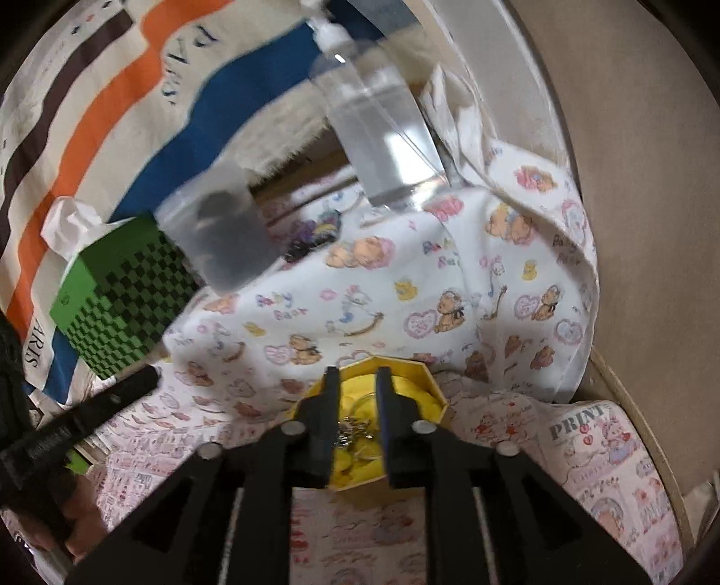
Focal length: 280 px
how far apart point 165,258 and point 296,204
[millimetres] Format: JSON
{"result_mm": 180}
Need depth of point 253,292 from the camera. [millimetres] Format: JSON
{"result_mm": 207}
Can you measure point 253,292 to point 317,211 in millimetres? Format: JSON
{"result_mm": 117}
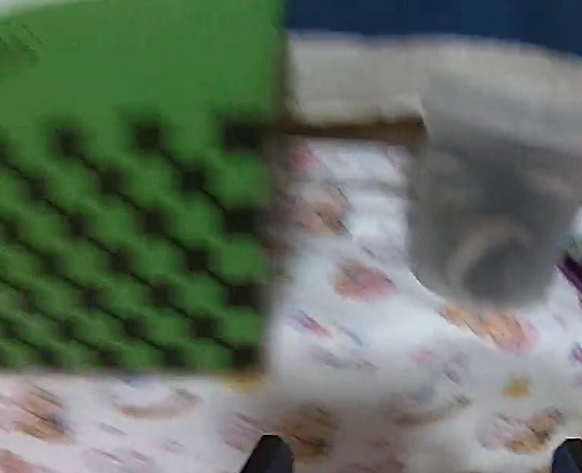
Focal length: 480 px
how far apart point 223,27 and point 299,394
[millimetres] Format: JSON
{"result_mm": 148}
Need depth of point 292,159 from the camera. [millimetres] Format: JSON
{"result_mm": 274}
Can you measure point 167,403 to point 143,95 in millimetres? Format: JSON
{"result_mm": 131}
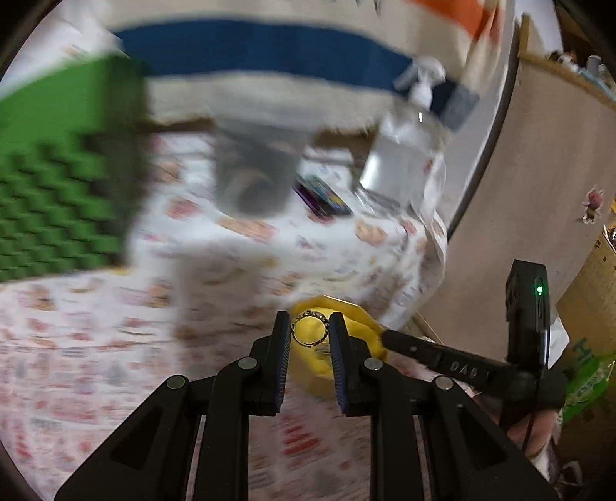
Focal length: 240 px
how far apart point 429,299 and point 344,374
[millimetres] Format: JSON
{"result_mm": 349}
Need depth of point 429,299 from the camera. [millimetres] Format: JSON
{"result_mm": 361}
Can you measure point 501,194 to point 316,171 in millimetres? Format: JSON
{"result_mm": 264}
